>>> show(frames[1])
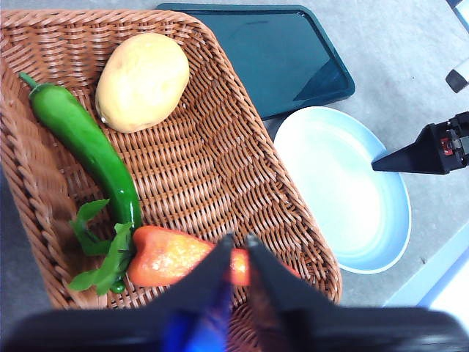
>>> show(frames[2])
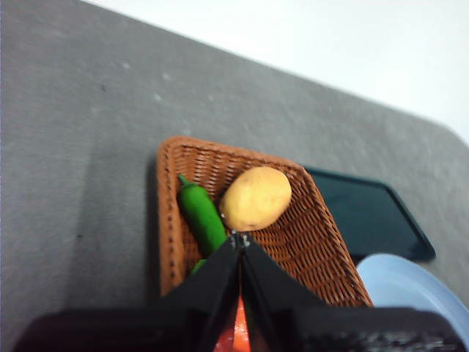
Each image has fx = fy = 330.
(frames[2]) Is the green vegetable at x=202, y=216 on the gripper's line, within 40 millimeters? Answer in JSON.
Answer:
{"value": false}
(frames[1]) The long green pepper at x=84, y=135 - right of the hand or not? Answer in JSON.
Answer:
{"value": false}
